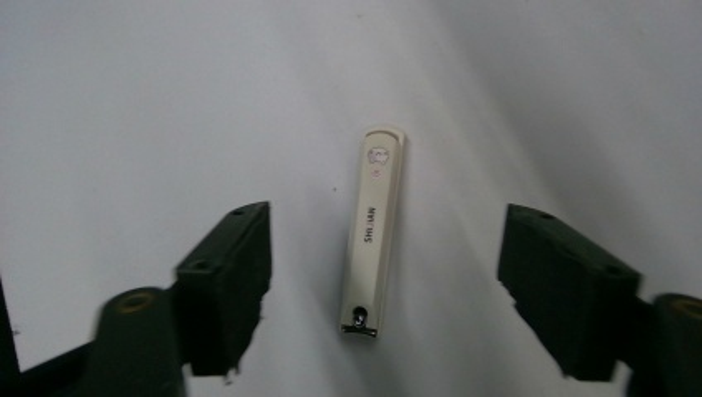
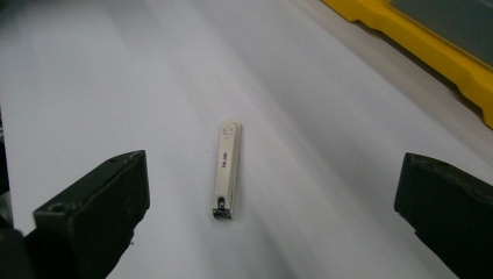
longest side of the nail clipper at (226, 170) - 7 centimetres
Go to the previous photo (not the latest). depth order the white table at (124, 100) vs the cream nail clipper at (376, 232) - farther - the white table
